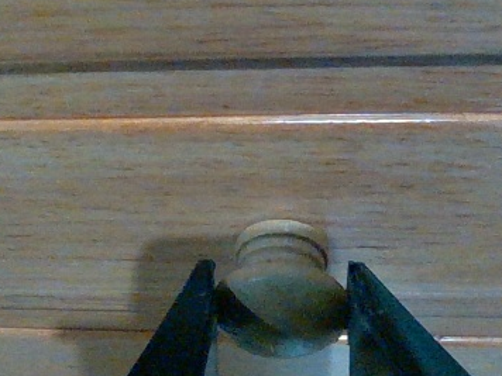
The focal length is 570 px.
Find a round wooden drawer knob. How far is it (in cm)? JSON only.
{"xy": [282, 309], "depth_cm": 8.9}
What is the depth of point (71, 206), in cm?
10.4
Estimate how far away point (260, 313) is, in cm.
8.8
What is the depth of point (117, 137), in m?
0.090
